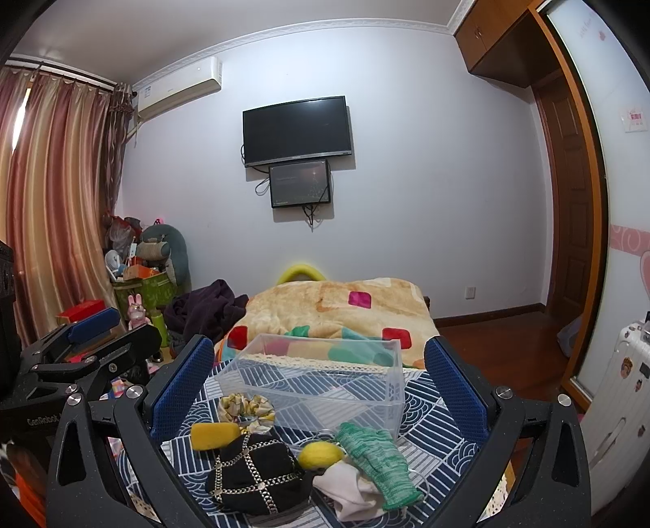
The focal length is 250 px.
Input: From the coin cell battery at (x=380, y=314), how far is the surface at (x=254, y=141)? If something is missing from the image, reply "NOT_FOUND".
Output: NOT_FOUND
